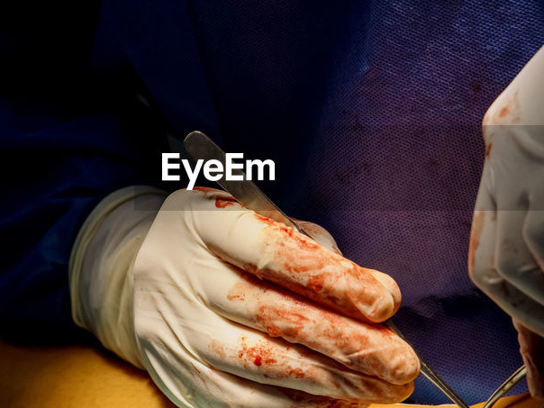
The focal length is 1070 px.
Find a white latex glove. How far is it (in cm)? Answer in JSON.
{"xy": [237, 309], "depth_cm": 52.4}
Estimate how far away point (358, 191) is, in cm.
55.4
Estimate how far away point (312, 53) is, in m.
0.547
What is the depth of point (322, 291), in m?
0.504
